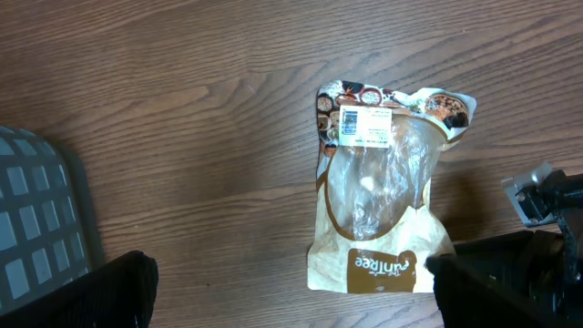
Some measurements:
viewer distance to the black bars at [350, 122] (inches): 11.2
the surface at [302, 183] z distance from camera (inches): 12.7
the surface at [155, 93] ↔ the black bars at [350, 122] distance (inches): 8.3
range to the surface at [50, 179] (inches): 10.4
the surface at [315, 161] range from camera (inches): 12.7
the surface at [155, 93] distance from lens (inches): 12.6
the surface at [79, 145] depth (inches): 12.8
